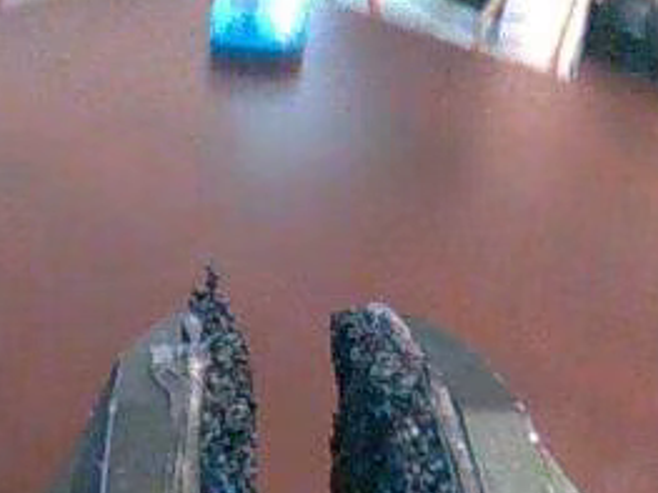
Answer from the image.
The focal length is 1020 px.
Depth estimate for the surface at (656, 439), please.
a: 35.4 cm b: 82.5 cm c: 54.1 cm
Answer: a
Quick one: depth of the surface at (221, 374)?
a: 9.0 cm b: 6.4 cm
Answer: a
Which is further off, the surface at (651, 386) or the surface at (228, 371)?
a: the surface at (228, 371) b: the surface at (651, 386)
Answer: b
